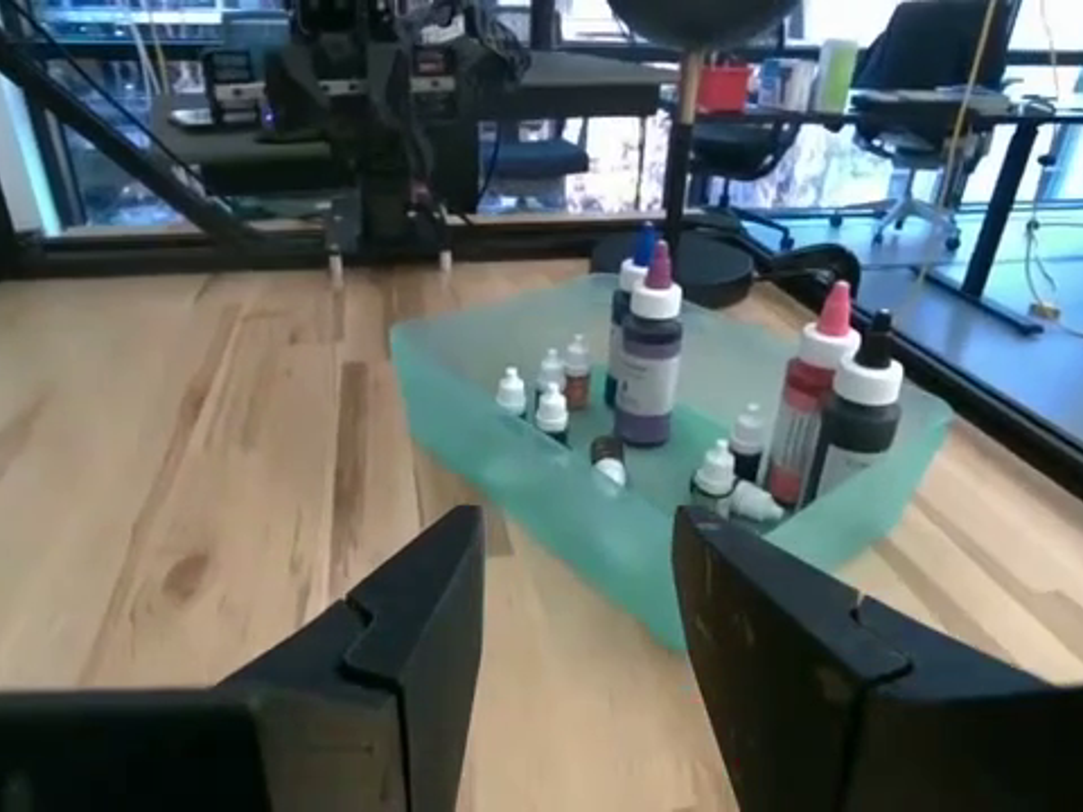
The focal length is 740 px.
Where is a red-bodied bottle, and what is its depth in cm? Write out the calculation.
Location: (829, 337)
Edges: (771, 493), (848, 286)
Span in pixels = sqrt((848 - 771)^2 + (493 - 286)^2) = 221 px
Real span ≈ 11.3 cm
Depth = focal length * real span / span in pixels = 740 * 11.3 / 221 = 37.8 cm
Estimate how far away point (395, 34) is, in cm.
53.6
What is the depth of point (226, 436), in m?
0.447
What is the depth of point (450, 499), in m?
0.395
